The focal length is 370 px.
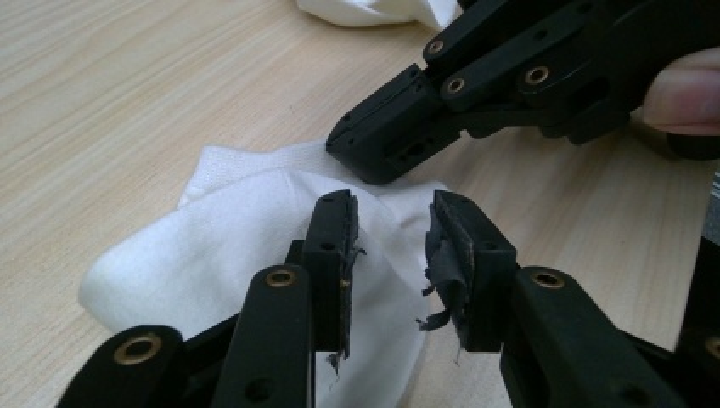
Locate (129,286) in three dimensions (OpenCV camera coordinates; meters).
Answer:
(-0.057, 0.020, 0.090)

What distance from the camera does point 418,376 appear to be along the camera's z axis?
0.357 feet

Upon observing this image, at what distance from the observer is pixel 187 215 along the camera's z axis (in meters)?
0.09

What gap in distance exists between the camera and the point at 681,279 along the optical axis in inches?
5.17

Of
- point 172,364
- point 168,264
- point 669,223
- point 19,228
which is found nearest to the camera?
point 172,364

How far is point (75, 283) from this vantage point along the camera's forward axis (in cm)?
11.5

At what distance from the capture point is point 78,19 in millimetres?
183

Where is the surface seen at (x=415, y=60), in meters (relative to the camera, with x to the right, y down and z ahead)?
(0.027, -0.072, 0.184)

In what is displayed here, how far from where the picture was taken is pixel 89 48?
0.17 metres

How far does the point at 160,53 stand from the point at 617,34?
0.594 feet

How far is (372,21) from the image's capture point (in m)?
0.18

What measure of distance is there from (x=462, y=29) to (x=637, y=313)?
0.11 metres

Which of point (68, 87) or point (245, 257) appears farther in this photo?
point (68, 87)

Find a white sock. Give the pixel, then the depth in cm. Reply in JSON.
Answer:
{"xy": [230, 245], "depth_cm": 9.5}

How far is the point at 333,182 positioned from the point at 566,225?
91 millimetres

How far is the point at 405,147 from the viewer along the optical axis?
0.12 metres

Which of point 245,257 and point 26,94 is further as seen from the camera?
point 26,94

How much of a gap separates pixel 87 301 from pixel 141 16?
15.5cm
